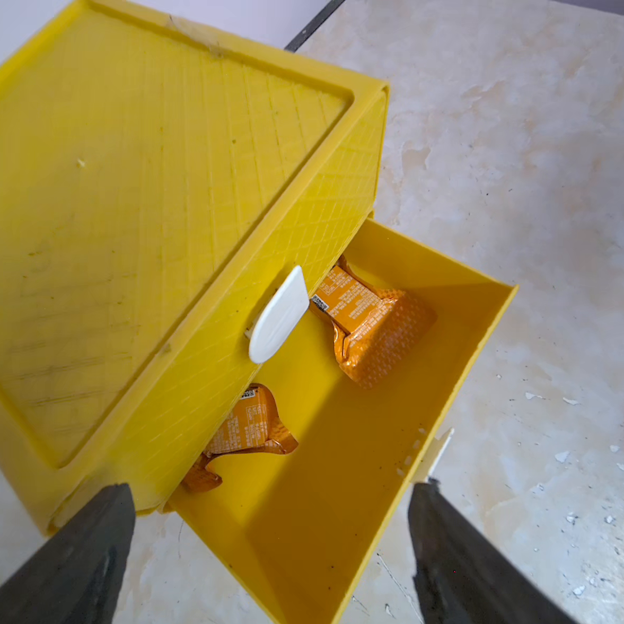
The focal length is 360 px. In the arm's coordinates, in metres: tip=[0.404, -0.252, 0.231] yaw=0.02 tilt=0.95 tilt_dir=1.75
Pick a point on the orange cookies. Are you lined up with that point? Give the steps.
Orange cookies: pixel (371, 325)
Where the gripper would land if it went straight down: (309, 501)
Offset right in the image ≈ 0.048 m
Offset up in the image ≈ 0.096 m
Image right, in the arm's axes = (cos(yaw), sin(yaw)) = (cos(0.02), sin(0.02)) = (1.000, 0.020)
Image up, in the arm's axes = (-sin(yaw), cos(yaw)) = (-0.020, 1.000)
Move = offset right × image right + offset up × image up = 0.048 × (1.000, 0.020) + 0.096 × (-0.020, 1.000) = (0.046, 0.097) m
Target = tip + move = (0.404, -0.252) + (0.046, 0.097) = (0.450, -0.155) m
Distance to move = √(0.046² + 0.097²) = 0.107 m
Lined up (within 0.02 m)? 0.107 ≥ 0.02, so no
